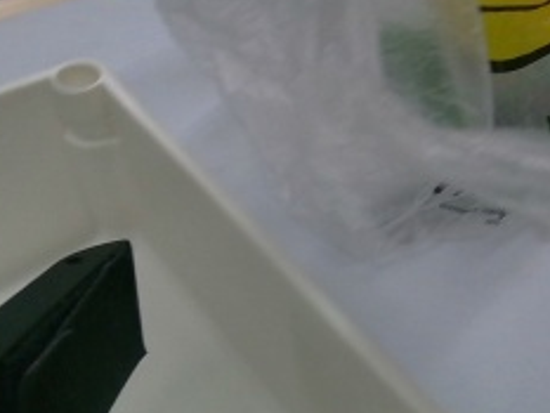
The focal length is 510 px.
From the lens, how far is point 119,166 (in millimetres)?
215

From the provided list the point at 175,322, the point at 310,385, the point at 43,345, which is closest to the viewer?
the point at 43,345

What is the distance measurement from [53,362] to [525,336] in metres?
0.204

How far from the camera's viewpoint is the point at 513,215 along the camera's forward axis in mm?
255

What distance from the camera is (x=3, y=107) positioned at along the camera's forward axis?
188 mm

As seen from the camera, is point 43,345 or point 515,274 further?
point 515,274

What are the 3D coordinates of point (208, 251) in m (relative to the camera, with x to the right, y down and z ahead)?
(-0.023, 0.016, 0.181)

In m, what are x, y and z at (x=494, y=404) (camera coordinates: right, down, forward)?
(0.088, 0.079, 0.194)

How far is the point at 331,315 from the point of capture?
13.2 cm

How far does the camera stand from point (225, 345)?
208 mm

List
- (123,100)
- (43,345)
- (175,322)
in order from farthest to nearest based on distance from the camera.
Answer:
(175,322) → (123,100) → (43,345)

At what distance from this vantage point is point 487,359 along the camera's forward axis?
0.206 m

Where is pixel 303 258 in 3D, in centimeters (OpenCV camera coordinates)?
(1.4, 2.4, 23.8)

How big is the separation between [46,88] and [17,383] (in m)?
0.155

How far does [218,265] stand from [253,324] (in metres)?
0.024

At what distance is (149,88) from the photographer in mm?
316

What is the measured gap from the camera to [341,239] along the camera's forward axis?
245 mm

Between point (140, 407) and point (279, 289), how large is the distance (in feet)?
0.281

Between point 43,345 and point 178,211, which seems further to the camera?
point 178,211

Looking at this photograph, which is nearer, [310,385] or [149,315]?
[310,385]

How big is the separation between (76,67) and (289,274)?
0.386ft

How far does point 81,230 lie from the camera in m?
0.239

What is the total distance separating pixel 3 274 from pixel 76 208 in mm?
41
